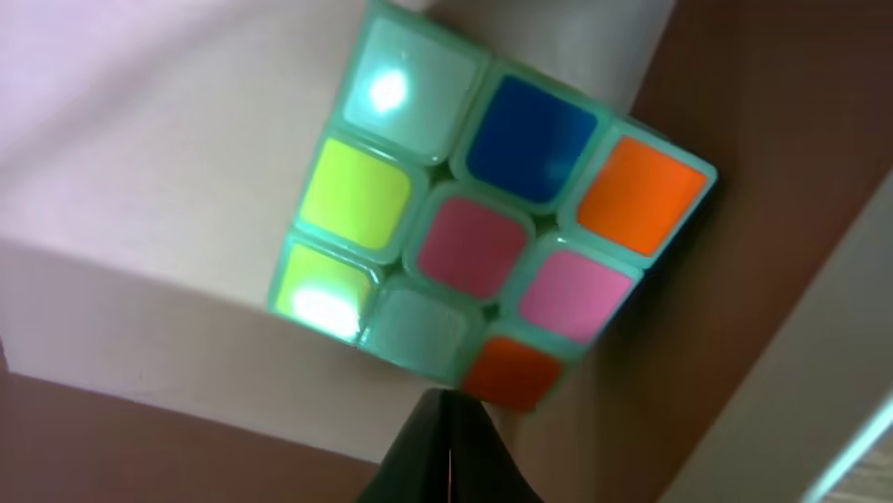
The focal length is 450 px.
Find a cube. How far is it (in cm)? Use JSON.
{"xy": [472, 232], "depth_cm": 7.4}
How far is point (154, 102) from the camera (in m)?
0.13
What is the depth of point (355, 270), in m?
0.08
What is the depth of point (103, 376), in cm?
17.1
